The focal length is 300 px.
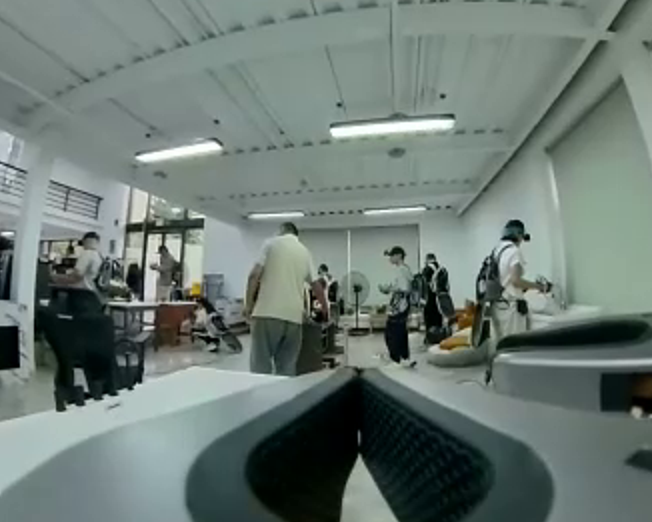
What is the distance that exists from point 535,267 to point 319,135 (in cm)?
302.3

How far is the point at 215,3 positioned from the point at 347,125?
1463 mm

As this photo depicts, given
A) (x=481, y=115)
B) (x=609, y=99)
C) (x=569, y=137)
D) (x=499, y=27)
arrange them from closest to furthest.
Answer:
(x=499, y=27), (x=609, y=99), (x=569, y=137), (x=481, y=115)

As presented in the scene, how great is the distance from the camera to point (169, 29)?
1698 millimetres

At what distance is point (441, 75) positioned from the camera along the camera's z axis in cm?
220.3

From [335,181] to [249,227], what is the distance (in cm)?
169.7

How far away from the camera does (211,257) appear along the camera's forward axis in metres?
5.19

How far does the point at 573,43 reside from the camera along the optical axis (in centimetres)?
155.4

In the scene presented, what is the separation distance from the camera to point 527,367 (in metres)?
0.13

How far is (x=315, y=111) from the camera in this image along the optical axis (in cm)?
287.1

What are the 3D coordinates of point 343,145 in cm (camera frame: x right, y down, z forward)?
(19.9, -142.6, 352.7)

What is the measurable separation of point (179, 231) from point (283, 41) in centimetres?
403.9

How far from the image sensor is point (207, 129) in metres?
3.19

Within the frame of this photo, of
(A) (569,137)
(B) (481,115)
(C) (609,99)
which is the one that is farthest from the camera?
(B) (481,115)

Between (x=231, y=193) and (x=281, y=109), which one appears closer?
(x=281, y=109)

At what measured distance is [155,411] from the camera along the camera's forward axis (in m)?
1.17

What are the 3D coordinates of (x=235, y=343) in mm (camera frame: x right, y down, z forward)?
(-1443, 1314, 4719)

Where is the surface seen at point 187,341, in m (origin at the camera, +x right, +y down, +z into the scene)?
(-2.489, 1.463, 5.211)

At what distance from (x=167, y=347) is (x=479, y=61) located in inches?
224.21

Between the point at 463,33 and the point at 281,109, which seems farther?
the point at 281,109

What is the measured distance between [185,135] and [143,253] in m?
2.61

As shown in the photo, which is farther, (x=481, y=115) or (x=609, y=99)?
(x=481, y=115)

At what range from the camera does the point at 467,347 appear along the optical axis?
361.5 cm
